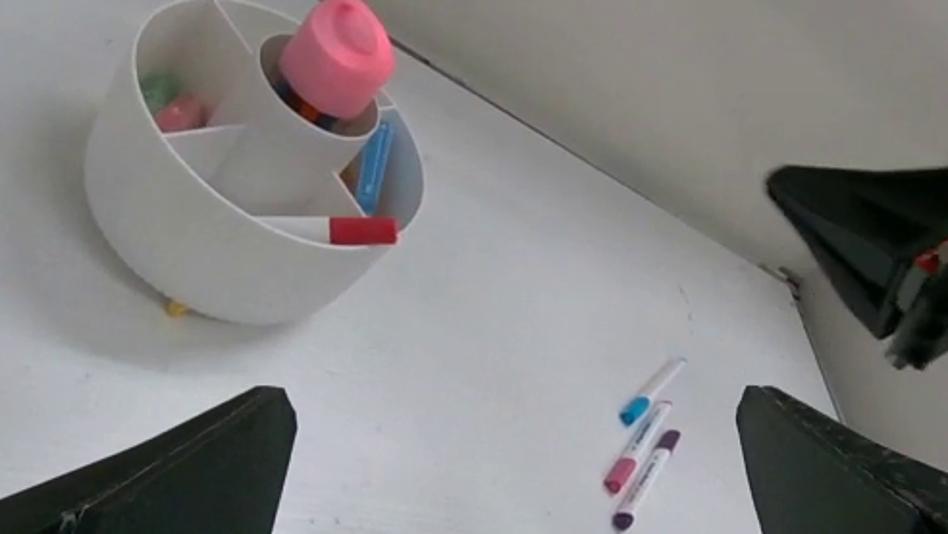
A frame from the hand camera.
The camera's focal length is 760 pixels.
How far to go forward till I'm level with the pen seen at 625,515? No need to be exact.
It's 14 cm.
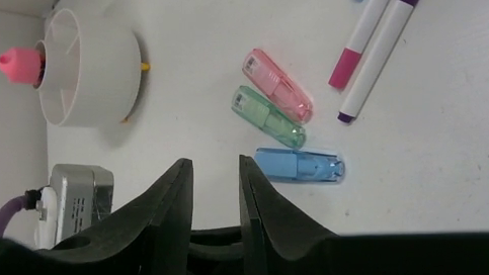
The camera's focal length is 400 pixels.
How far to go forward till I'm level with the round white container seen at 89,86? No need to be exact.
It's 24 cm.
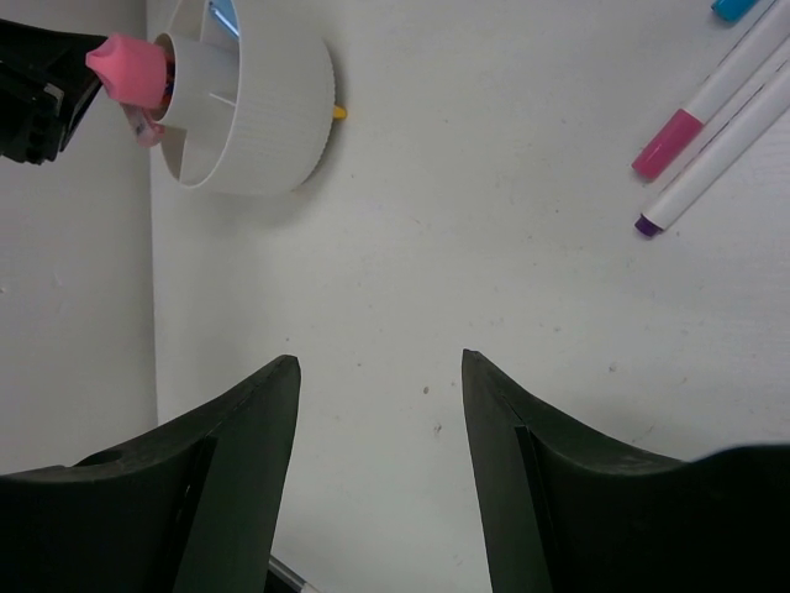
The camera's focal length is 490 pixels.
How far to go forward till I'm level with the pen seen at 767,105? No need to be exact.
It's 10 cm.
